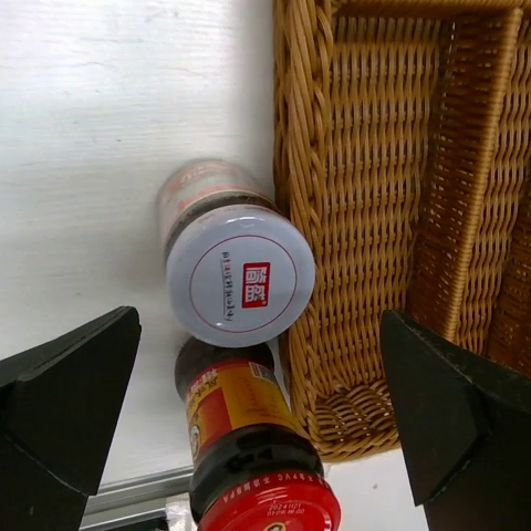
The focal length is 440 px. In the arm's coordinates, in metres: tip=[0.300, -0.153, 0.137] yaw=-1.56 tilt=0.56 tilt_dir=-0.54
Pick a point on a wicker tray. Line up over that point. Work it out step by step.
Wicker tray: pixel (415, 105)
Where the gripper would land: (238, 284)
Error right in the image ≈ 0.130 m
Error up in the image ≈ 0.060 m
Image right, in the arm's axes = (cos(yaw), sin(yaw)) = (cos(-1.56), sin(-1.56)) = (0.011, -1.000)
Image up, in the arm's axes = (-sin(yaw), cos(yaw)) = (1.000, 0.011)
Move = error right * image right + error up * image up = 0.130 * (0.011, -1.000) + 0.060 * (1.000, 0.011) = (0.061, -0.129) m
Target = tip + move = (0.300, -0.153) + (0.061, -0.129) = (0.361, -0.282) m
Length of the move = sqrt(0.061^2 + (-0.129)^2) = 0.143 m
Lined up before moving (within 0.02 m)? 0.143 >= 0.02, so no
